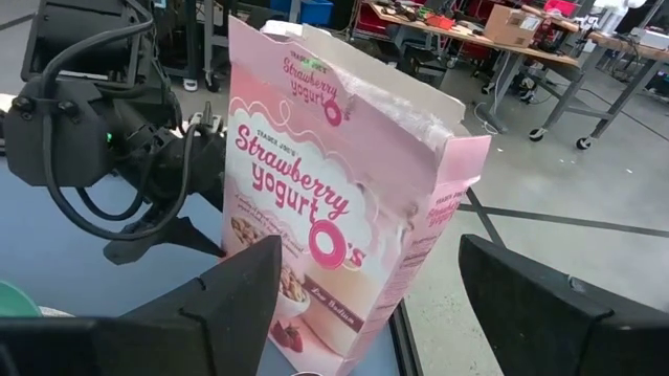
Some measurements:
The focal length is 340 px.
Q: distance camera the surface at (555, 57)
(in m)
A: 2.817 m
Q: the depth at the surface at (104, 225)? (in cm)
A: 44.5 cm
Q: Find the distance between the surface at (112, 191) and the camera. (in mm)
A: 490 mm
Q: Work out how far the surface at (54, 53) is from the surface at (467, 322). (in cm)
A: 158.7 cm
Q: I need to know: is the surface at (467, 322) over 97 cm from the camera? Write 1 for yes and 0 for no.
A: 1
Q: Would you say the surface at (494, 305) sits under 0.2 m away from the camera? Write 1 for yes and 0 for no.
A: 1
